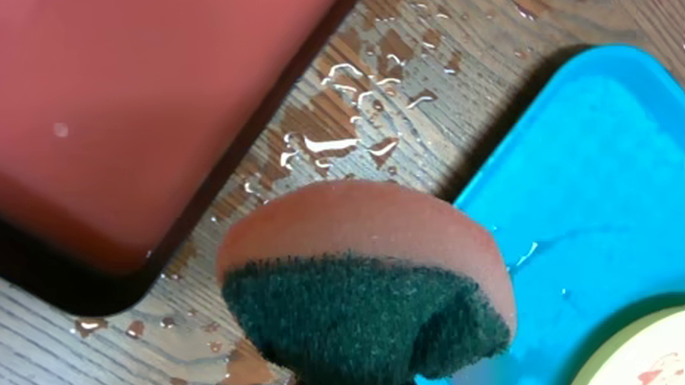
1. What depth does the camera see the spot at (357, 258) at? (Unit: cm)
roughly 6.6 centimeters
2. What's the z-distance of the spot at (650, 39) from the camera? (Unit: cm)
roughly 27.4 centimeters
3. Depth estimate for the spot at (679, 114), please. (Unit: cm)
roughly 27.7 centimeters
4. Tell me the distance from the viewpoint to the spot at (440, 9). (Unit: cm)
roughly 24.8 centimeters
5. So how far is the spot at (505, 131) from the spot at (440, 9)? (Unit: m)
roughly 0.075 meters
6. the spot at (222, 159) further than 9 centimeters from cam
yes
